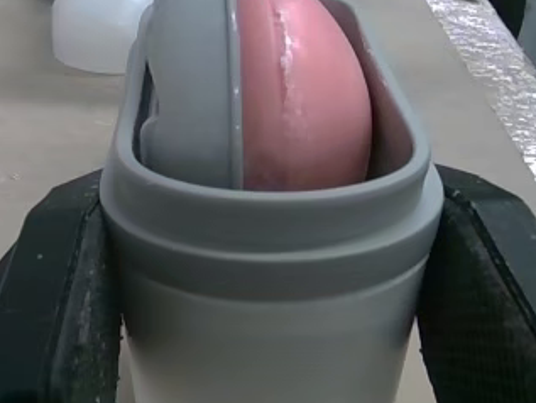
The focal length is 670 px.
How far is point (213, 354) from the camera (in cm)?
7.5
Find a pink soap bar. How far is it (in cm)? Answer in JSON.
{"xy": [303, 83], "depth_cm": 7.8}
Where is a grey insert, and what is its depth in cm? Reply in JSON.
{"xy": [195, 66], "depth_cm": 7.7}
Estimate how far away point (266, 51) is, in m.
0.080
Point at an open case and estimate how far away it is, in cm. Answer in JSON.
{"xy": [268, 297], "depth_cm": 6.9}
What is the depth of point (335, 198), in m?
0.065
